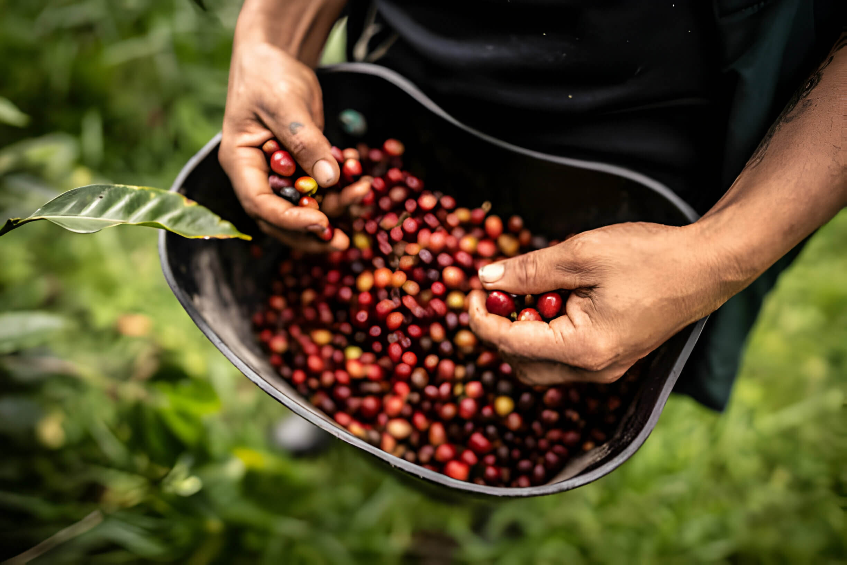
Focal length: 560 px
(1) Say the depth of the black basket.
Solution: around 14 in
